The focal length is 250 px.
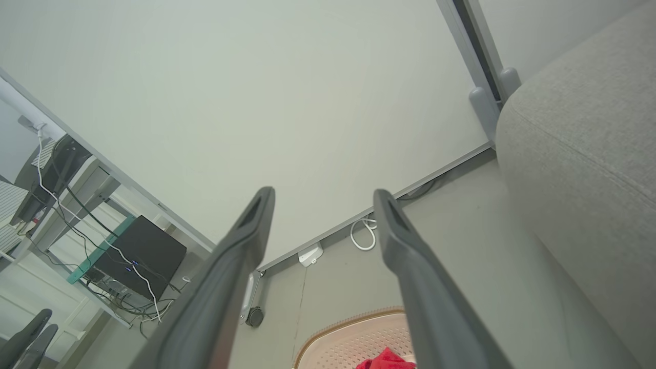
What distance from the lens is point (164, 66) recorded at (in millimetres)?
607

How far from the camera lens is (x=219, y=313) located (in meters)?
0.06

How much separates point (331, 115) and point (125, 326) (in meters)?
2.06

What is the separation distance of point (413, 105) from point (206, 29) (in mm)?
528

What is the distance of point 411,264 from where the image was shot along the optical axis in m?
0.07

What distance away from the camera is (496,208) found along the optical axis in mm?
625

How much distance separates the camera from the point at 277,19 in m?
0.55

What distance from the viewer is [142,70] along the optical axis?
0.61m

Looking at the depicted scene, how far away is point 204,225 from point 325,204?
437 mm

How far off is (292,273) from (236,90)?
680 millimetres

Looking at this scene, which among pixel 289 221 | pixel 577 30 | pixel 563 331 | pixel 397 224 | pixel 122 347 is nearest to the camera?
pixel 397 224

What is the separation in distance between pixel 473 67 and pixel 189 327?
0.73 meters

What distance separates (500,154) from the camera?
0.40 metres

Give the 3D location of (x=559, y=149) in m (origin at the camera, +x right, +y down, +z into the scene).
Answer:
(0.251, -0.035, 0.258)

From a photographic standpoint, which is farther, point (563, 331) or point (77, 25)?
point (77, 25)

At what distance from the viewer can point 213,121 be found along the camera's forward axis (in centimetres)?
67.9

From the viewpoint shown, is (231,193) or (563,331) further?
(231,193)

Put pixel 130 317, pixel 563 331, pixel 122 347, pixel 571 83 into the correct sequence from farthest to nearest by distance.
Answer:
pixel 130 317 > pixel 122 347 > pixel 563 331 > pixel 571 83

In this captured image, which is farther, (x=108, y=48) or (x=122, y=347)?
(x=122, y=347)

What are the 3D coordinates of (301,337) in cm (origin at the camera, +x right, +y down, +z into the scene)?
(-7.1, 45.4, 72.5)

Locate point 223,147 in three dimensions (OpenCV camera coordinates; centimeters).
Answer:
(-29.3, -10.1, 72.0)

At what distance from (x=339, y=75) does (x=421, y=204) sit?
470mm

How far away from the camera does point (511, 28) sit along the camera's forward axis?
0.54m
